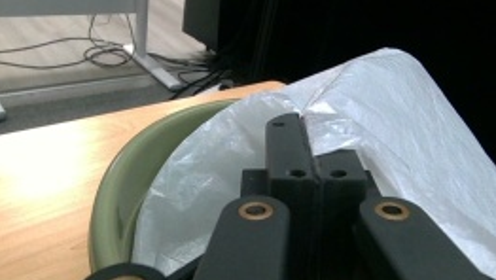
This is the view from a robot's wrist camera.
> How far away from the viewer does the bin located at x=124, y=182 sit? (in feet) Reply in plain English.
That's 0.6 feet.
> 0.9 feet — is point x=40, y=229 closer than that to the camera? Reply YES or NO.
NO
> I'd like to know which is nearer the camera: point x=29, y=46 or point x=50, y=112. Reply in plain English.
Going with point x=50, y=112.
